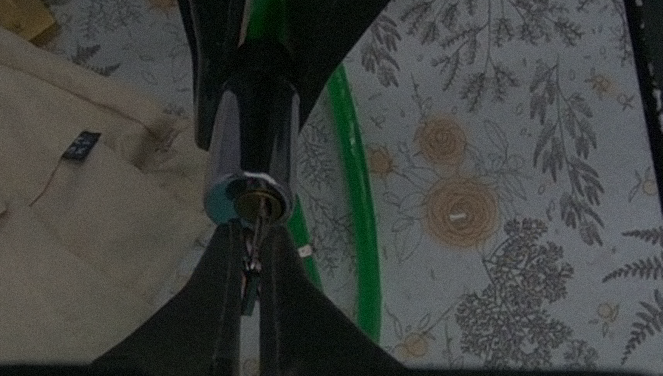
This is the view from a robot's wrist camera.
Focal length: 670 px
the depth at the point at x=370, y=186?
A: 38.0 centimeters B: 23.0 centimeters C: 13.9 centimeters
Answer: A
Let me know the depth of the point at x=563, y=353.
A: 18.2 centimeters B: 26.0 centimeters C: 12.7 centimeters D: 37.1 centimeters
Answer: D
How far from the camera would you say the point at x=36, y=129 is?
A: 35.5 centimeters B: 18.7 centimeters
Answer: A
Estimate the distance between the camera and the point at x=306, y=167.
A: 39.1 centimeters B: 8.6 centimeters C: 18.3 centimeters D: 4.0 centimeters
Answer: A
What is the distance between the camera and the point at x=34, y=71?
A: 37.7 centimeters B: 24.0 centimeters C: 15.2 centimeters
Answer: A
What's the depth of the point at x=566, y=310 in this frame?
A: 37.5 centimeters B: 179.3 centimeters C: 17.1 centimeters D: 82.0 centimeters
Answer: A
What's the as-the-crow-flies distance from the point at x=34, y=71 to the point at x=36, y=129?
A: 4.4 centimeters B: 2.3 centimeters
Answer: A
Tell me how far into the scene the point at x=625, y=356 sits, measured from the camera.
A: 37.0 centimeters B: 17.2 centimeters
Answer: A
